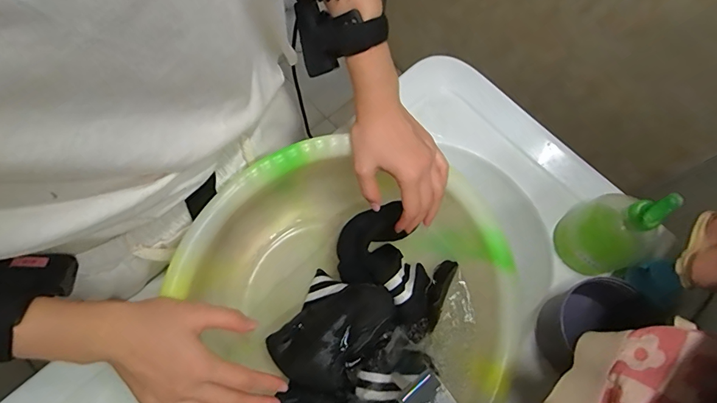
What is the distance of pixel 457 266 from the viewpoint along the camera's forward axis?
552mm

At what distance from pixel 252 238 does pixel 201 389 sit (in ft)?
0.67

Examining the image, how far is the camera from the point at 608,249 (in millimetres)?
495

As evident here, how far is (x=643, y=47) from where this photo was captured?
88.6cm

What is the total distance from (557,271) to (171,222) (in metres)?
0.46

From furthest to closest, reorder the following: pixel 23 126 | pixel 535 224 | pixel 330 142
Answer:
pixel 535 224 > pixel 330 142 > pixel 23 126

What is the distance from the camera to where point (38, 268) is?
0.35m

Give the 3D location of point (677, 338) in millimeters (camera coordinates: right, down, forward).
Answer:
(223, 96, 299)

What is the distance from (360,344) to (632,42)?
0.86m

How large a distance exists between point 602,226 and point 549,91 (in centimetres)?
71.2

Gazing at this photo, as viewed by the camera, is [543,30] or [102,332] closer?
[102,332]

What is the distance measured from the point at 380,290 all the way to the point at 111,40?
370 mm

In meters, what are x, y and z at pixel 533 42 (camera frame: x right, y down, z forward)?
(0.435, -0.396, 1.065)

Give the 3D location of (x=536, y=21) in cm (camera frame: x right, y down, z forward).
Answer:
(42.9, -43.4, 103.3)

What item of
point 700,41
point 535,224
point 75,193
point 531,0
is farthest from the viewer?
point 531,0

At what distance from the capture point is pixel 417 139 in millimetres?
437

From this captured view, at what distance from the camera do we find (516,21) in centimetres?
107.2

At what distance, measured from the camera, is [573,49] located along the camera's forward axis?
1003mm

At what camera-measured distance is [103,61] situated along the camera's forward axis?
218 mm

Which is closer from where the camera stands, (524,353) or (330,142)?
(330,142)

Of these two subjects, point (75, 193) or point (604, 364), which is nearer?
point (75, 193)

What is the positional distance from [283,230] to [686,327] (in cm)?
41.3

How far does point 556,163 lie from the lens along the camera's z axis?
0.59 metres
